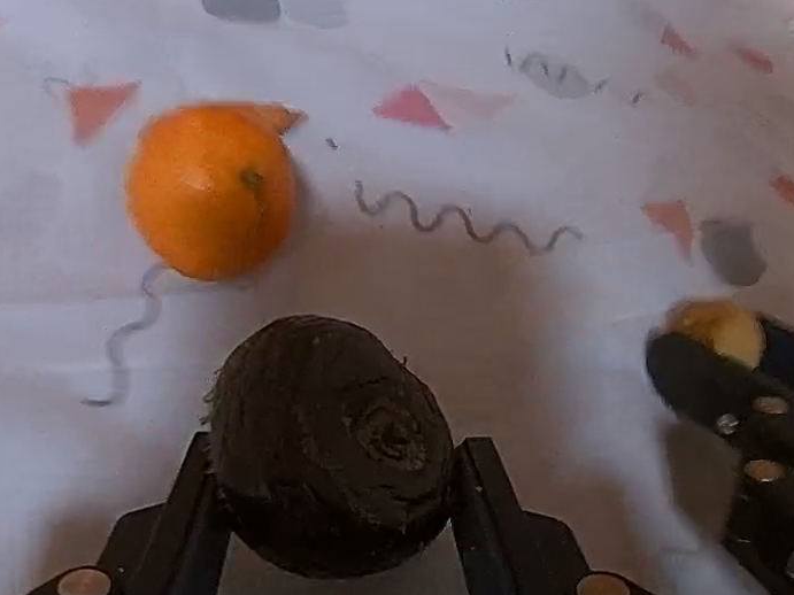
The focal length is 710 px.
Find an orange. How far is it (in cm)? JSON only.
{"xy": [208, 168], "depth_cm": 15.1}
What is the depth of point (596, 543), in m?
0.14
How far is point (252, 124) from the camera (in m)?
0.16
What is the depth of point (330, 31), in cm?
26.0
